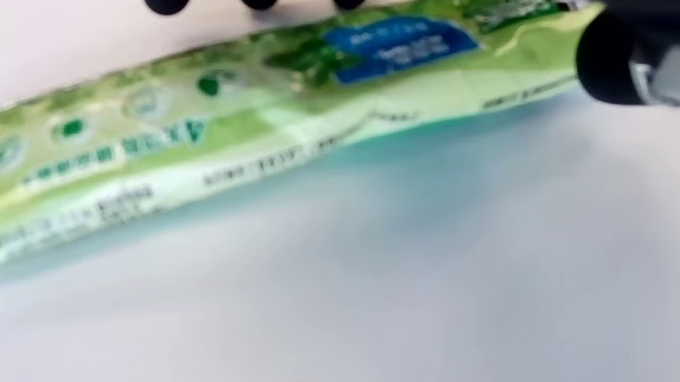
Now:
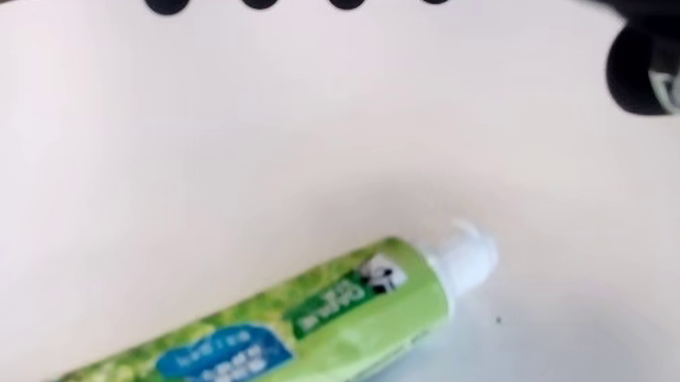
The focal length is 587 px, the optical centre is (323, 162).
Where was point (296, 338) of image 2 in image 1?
[482, 32]
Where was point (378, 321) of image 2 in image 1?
[561, 37]
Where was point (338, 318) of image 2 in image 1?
[525, 22]
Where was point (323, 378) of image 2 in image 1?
[506, 77]
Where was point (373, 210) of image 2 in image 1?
out of view
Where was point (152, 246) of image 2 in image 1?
out of view
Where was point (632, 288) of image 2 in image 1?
out of view
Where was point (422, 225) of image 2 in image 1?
out of view
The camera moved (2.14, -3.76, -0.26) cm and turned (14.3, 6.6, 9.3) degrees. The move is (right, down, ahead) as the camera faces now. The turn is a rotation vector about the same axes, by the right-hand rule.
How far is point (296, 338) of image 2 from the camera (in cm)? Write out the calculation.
Same point in image 1: (482, 32)
Lens distortion: too large to triangulate
Depth by eye: about 11.7 cm
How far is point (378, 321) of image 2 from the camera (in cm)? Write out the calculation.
Same point in image 1: (561, 37)
Lens distortion: too large to triangulate
Depth by eye: about 12.1 cm
